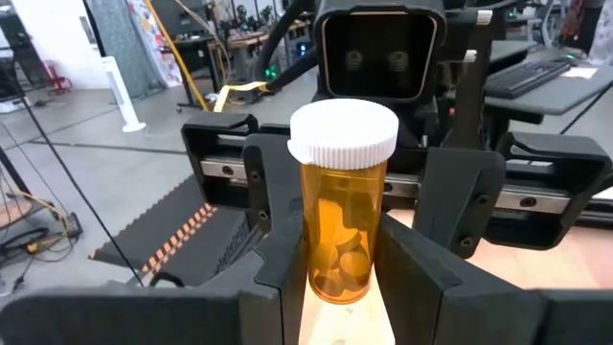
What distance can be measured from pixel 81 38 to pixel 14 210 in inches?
165.22

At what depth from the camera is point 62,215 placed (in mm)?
2234

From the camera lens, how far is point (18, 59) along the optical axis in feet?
16.792

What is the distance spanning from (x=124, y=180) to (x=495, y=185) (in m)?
3.199

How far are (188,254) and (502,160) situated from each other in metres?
1.939

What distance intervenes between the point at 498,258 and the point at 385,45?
50.5 centimetres

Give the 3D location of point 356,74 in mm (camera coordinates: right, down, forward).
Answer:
(22, -46, 141)

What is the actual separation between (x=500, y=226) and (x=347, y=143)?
0.127 m

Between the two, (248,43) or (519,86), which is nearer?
(519,86)

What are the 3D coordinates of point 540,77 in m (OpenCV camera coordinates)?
(0.808, -0.344, 1.070)

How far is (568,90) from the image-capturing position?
0.968 meters

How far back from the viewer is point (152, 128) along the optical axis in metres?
3.973

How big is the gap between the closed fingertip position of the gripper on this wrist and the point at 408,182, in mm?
49

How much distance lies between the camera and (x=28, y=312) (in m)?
0.035

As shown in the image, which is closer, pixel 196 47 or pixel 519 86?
pixel 519 86

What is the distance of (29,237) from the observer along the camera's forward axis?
212.4 centimetres

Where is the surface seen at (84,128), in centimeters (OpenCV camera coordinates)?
(-311.2, -64.9, 426.1)

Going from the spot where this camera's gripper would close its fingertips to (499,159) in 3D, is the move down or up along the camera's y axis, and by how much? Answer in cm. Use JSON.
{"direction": "up", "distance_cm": 2.5}

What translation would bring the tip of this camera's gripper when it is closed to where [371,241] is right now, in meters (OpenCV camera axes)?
(0.007, 0.000, -0.023)

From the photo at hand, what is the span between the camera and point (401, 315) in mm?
79

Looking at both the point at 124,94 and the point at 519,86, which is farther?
the point at 124,94

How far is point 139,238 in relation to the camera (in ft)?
6.639

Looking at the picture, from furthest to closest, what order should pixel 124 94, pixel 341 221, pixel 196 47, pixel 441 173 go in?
pixel 196 47 → pixel 124 94 → pixel 441 173 → pixel 341 221

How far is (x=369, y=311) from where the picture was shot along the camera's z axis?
1.453 ft

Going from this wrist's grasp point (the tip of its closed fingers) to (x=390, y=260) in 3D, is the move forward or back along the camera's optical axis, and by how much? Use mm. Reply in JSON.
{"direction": "back", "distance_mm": 25}

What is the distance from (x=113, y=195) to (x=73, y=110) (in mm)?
3402

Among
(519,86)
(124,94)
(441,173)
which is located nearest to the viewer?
(441,173)
